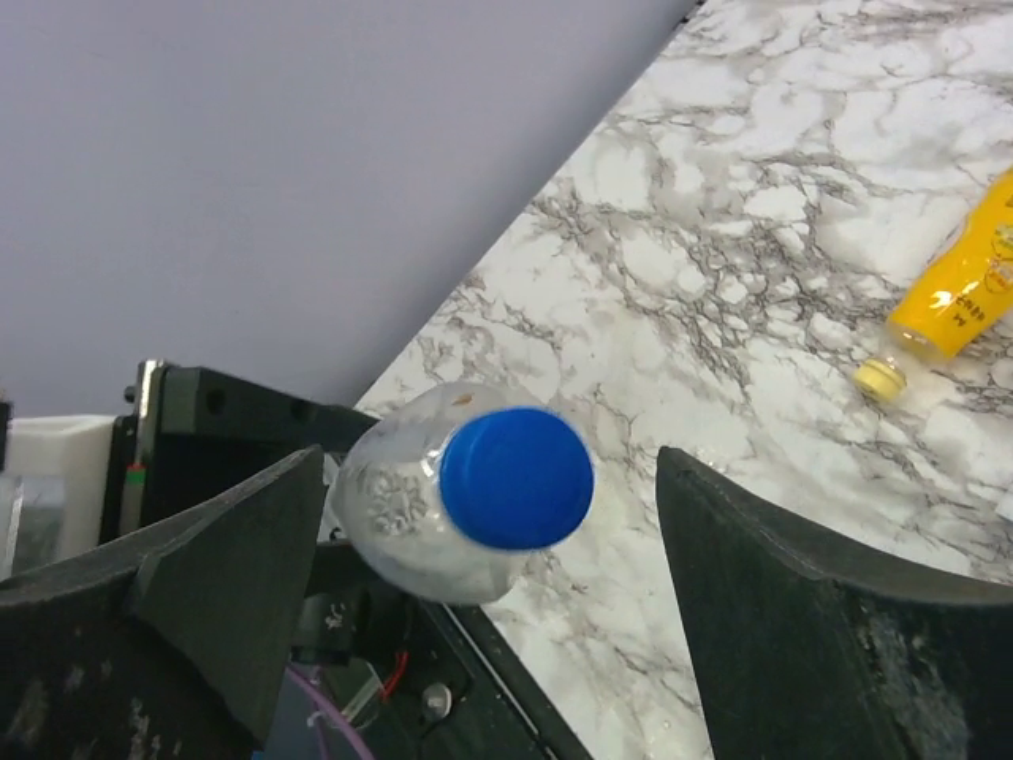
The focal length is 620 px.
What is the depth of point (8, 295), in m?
0.52
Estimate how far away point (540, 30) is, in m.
0.69
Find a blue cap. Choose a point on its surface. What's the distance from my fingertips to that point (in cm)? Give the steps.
Where the fingertips would meet: at (486, 466), depth ≈ 14.9 cm
Blue cap: at (515, 471), depth ≈ 12.9 cm
Forward = object depth - fingertip depth = 12.9 - 14.9 = -2.0 cm
Right of the fingertips ≈ 0.7 cm
Down from the fingertips ≈ -0.2 cm
Total distance = √(forward² + right² + down²) = √((-2.0)² + 0.7² + (-0.2)²) = 2.1 cm
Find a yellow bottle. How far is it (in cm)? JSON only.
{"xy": [961, 293], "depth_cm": 40.7}
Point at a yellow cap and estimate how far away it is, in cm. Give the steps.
Location: (880, 380)
Edges: (859, 368), (899, 392)
Apparent span = √((899 - 859)² + (392 - 368)²) = 47 px
Real span ≈ 3.1 cm
Depth = focal length · real span / apparent span = 620 · 3.1 / 47 = 40.9 cm
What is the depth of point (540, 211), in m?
0.73
